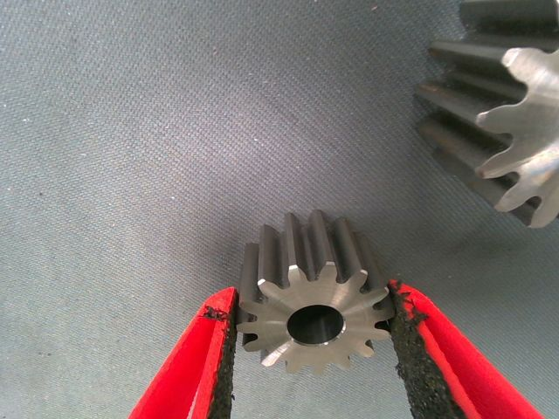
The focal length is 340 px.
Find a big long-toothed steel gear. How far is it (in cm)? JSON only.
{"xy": [313, 301], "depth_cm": 8.1}
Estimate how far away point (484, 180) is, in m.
0.072
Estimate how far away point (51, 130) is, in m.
0.084
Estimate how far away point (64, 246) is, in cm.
10.1
